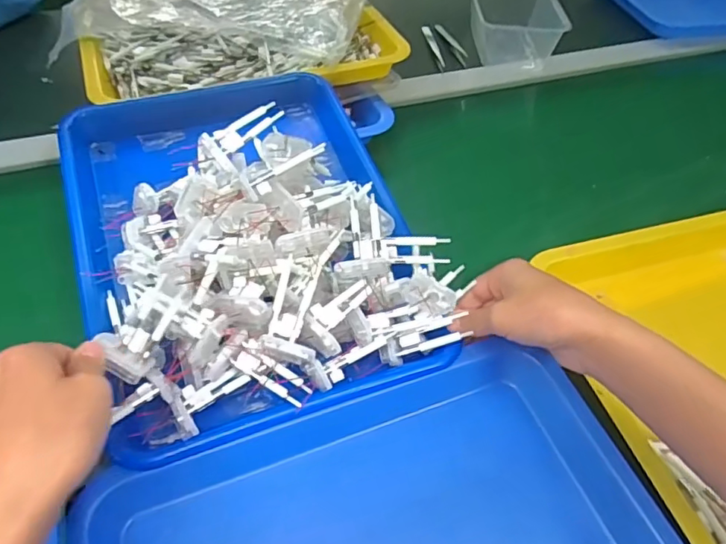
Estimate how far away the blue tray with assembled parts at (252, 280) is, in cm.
41.6
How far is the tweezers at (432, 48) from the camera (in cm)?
73.6
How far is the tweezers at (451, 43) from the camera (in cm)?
74.4
